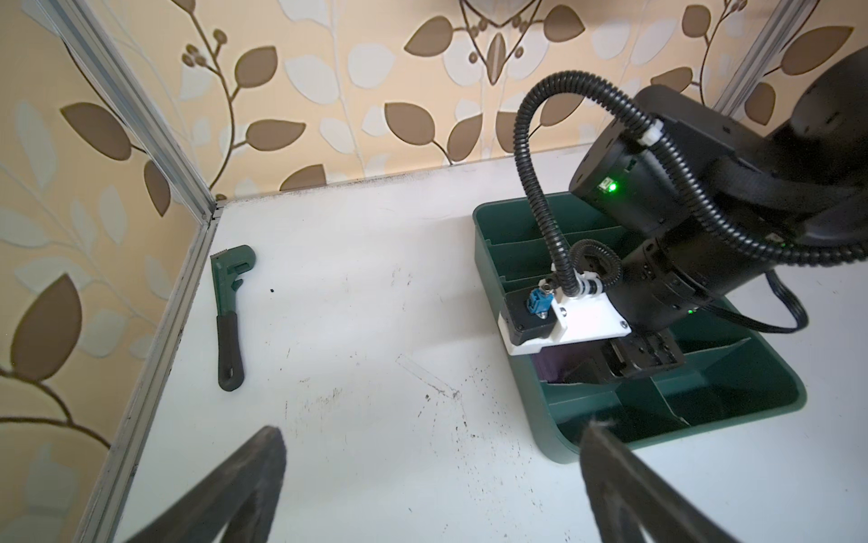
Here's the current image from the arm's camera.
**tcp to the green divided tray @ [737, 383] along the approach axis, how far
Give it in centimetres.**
16.8 cm forward.

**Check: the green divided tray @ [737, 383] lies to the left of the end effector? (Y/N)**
N

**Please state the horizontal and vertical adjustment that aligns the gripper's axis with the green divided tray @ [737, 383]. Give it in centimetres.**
32.2 cm right, then 15.2 cm down.

